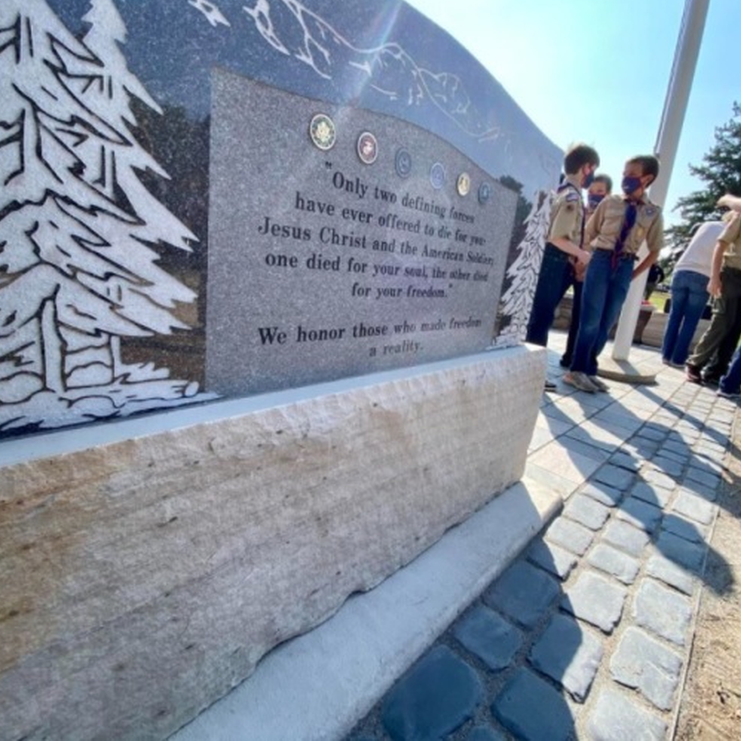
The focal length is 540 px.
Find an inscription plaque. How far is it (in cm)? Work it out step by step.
Pixel: (339, 245)
Edge pixels: (211, 189), (493, 314)
Size in pixels = sqrt((493 - 211)^2 + (314 - 189)^2) = 308 px
Physical size: about 81.5 cm
Distance from the camera = focal length * physical size / size in pixels = 540 * 81.5 / 308 = 142.9 cm
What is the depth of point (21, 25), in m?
0.969
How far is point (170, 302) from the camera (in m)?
1.180
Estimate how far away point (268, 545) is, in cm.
133.3
